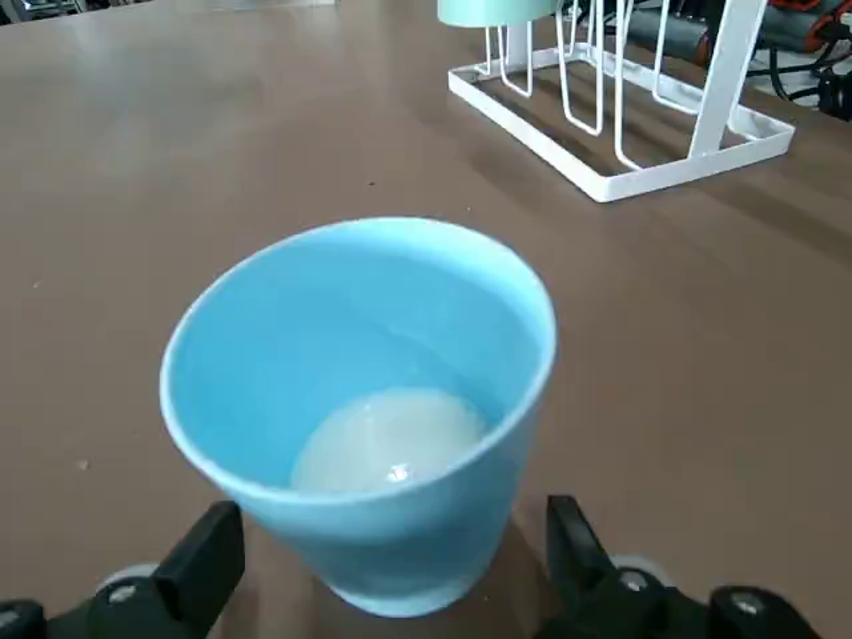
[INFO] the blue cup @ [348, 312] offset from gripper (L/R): Left 0.5 inches
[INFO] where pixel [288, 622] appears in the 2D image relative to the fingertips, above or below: Below
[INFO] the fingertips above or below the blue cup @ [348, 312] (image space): Below
